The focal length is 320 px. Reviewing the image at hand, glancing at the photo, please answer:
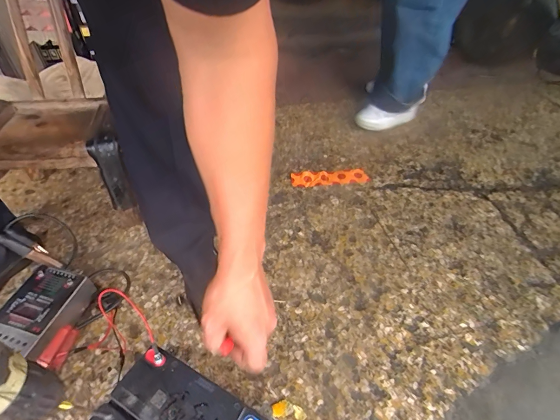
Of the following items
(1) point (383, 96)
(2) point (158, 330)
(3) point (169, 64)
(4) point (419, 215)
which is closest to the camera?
(3) point (169, 64)

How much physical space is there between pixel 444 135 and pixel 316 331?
2.793 feet

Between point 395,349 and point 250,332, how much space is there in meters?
0.369

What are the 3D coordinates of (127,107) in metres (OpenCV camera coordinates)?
(-0.204, -0.137, 0.413)

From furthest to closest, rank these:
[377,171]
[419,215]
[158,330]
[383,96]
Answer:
1. [383,96]
2. [377,171]
3. [419,215]
4. [158,330]

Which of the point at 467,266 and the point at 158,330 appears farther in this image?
the point at 467,266

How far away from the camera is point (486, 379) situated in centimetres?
55.9

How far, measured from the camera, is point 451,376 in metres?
0.555

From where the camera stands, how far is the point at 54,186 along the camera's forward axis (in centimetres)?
82.6

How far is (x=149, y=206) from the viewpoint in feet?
1.816

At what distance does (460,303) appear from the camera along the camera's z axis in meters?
0.657

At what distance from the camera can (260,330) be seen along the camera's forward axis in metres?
0.336

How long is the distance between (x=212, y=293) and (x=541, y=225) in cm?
89.2

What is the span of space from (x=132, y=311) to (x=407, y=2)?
1.123 metres

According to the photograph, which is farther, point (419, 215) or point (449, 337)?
point (419, 215)

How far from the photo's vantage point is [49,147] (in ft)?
1.981

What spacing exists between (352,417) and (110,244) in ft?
1.958

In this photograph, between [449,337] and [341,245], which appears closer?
[449,337]

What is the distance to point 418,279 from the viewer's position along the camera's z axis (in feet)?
2.270

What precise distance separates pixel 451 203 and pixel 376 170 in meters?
0.215

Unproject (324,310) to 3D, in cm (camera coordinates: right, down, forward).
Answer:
(8.5, 19.7, 62.8)

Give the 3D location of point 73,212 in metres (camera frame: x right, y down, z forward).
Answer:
(-0.522, 0.006, 0.773)

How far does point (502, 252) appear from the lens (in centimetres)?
75.8
